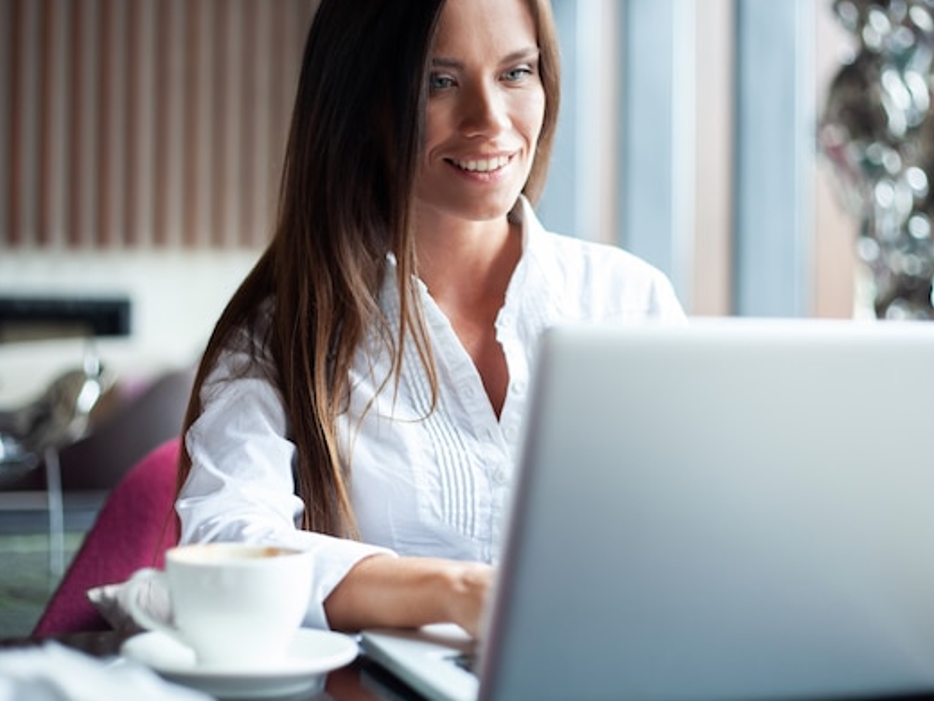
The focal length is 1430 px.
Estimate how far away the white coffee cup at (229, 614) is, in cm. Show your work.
Edge pixels: (165, 580), (313, 580)
Actual size ≈ 8.5 cm
Size in pixels = 313 − 165 = 148 px
Depth = focal length × actual size ÷ size in pixels = 1430 × 8.5 ÷ 148 = 82.1 cm
